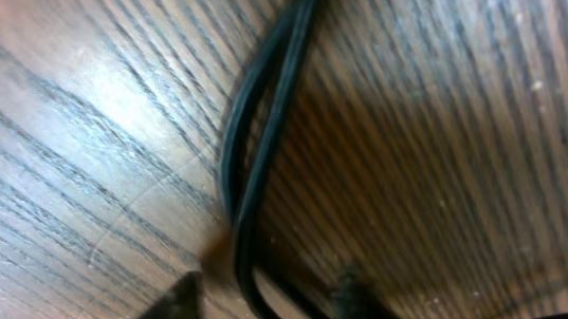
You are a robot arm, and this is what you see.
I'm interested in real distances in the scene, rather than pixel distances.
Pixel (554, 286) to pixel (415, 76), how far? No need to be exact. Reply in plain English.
In the real scene, pixel (554, 286) and pixel (415, 76) are separated by 7 cm, point to point.

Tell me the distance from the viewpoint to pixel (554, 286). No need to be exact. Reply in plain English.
The depth at pixel (554, 286) is 9 cm.

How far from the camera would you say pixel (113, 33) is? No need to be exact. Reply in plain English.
The estimated depth of pixel (113, 33) from the camera is 7 cm.

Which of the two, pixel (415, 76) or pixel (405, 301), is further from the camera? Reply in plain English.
Checking pixel (415, 76) against pixel (405, 301), the farther from the camera turns out to be pixel (405, 301).

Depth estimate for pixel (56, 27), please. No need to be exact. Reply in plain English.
From the viewpoint of this photo, pixel (56, 27) is 7 cm away.

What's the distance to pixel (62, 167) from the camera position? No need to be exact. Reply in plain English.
Looking through the camera, pixel (62, 167) is about 8 cm away.

